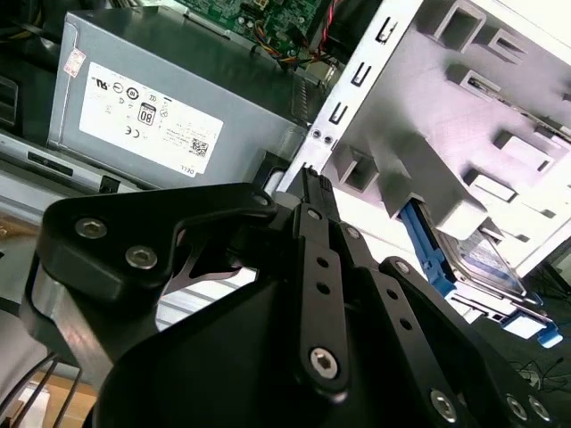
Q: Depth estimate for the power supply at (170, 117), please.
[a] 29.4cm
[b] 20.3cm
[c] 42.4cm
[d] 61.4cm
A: [b]
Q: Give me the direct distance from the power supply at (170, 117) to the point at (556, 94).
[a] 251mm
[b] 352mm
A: [b]
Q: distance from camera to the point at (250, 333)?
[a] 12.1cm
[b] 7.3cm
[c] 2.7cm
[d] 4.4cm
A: [b]
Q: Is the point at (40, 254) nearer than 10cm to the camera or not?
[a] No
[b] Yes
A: [b]
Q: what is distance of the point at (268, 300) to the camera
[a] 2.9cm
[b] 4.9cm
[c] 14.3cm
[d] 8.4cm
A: [d]
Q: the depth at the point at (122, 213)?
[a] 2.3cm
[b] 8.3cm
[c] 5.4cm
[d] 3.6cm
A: [b]
